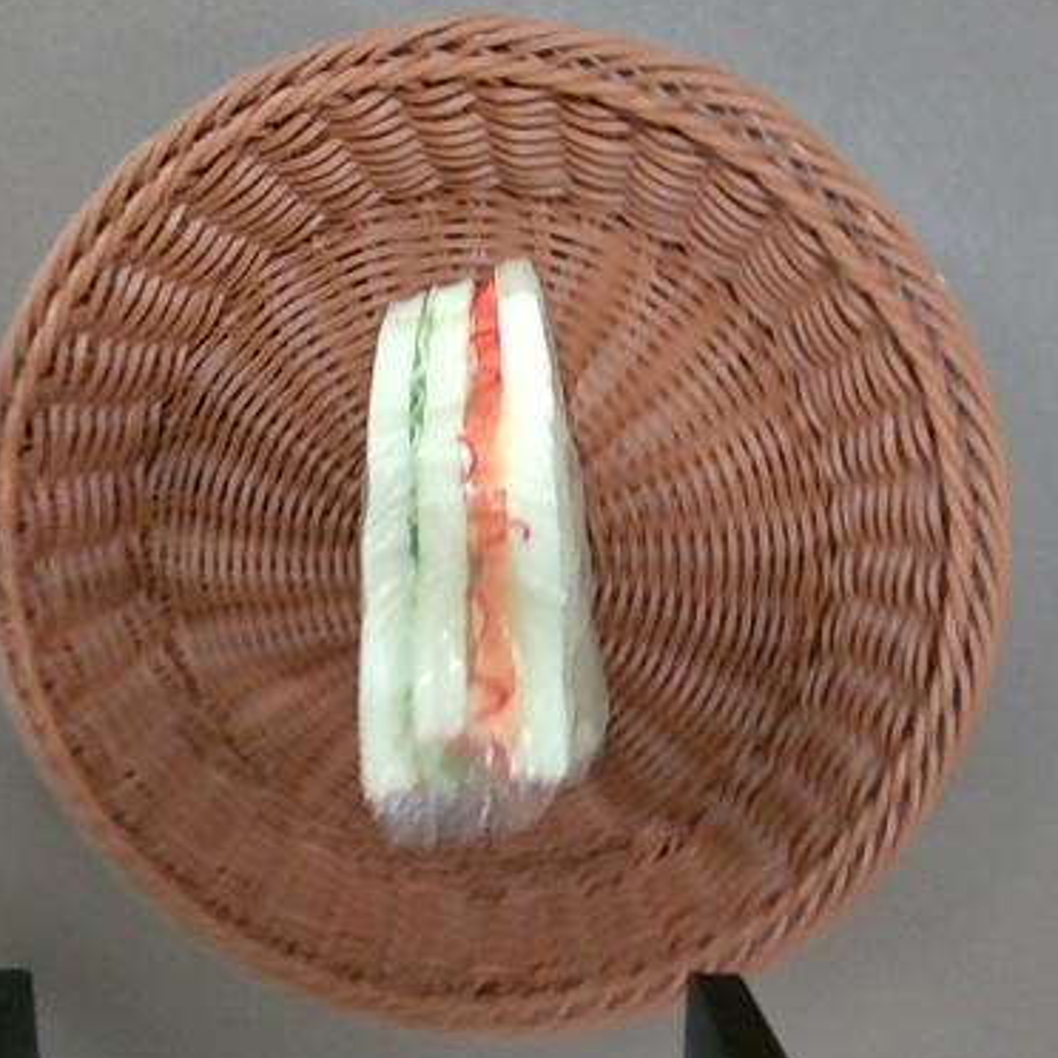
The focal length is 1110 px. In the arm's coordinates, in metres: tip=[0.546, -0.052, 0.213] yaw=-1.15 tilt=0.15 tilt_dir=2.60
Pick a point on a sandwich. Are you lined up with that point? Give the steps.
Sandwich: at (484, 550)
Spot straight below the gripper: (442, 771)
Gap right in the image ≈ 0.007 m
Gap up in the image ≈ 0.045 m
Image right, in the arm's axes = (cos(yaw), sin(yaw)) = (cos(-1.15), sin(-1.15)) = (0.408, -0.913)
Image up, in the arm's axes = (-sin(yaw), cos(yaw)) = (0.913, 0.408)
Move = gap right × image right + gap up × image up = 0.007 × (0.408, -0.913) + 0.045 × (0.913, 0.408) = (0.044, 0.012) m
New position = tip + move = (0.546, -0.052) + (0.044, 0.012) = (0.590, -0.040) m
Distance to move = √(0.044² + 0.012²) = 0.046 m
Lined up (within 0.02 m)? 0.046 ≥ 0.02, so no
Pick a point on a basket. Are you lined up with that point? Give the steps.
Basket: at (163, 308)
Spot straight below the gripper: (442, 771)
Gap right in the image ≈ -0.094 m
Gap up in the image ≈ 0.104 m
Image right, in the arm's axes = (cos(yaw), sin(yaw)) = (cos(-1.15), sin(-1.15)) = (0.408, -0.913)
Image up, in the arm's axes = (-sin(yaw), cos(yaw)) = (0.913, 0.408)
Move = gap right × image right + gap up × image up = -0.094 × (0.408, -0.913) + 0.104 × (0.913, 0.408) = (0.057, 0.128) m
New position = tip + move = (0.546, -0.052) + (0.057, 0.128) = (0.603, 0.076) m
Distance to move = √(0.057² + 0.128²) = 0.140 m
Lined up (within 0.02 m)? 0.140 ≥ 0.02, so no
